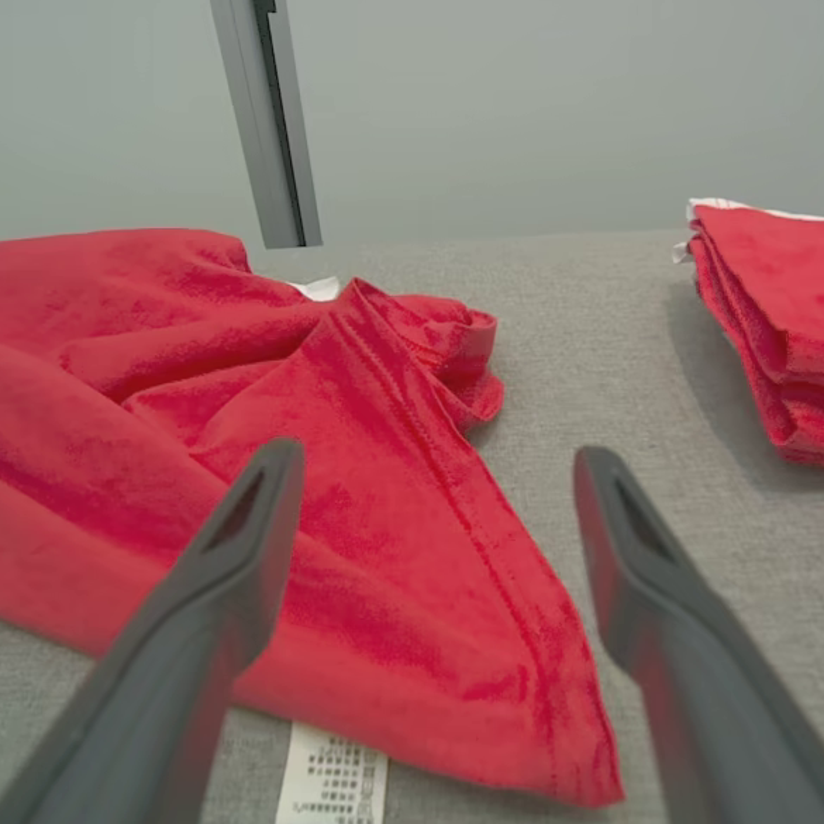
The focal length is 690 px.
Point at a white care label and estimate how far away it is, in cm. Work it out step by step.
Location: (331, 793)
Edges: (283, 777), (384, 786)
Size in the image = sqrt((384 - 283)^2 + (786 - 777)^2) = 101 px
Actual size ≈ 2.5 cm
Depth = focal length * actual size / size in the image = 690 * 2.5 / 101 = 17.1 cm
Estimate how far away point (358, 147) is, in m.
0.69
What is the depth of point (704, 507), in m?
0.22
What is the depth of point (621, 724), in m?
0.17
